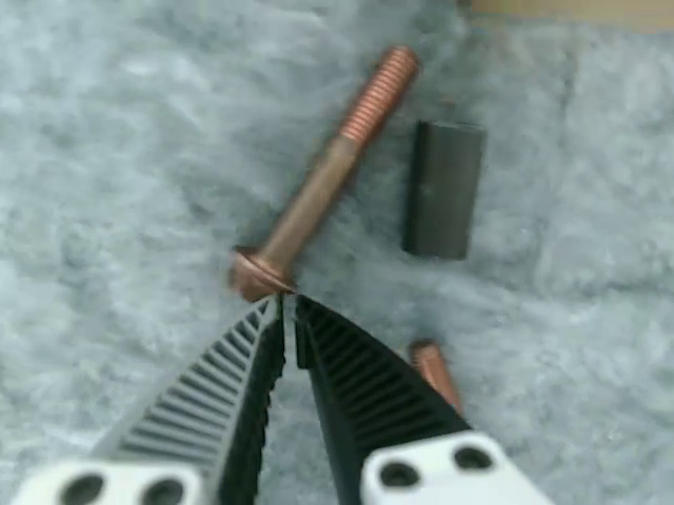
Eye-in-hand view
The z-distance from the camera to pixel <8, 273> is 13 cm.
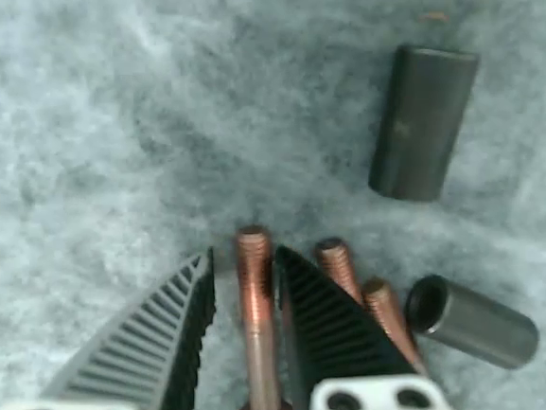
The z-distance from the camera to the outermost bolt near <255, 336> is 12 cm.
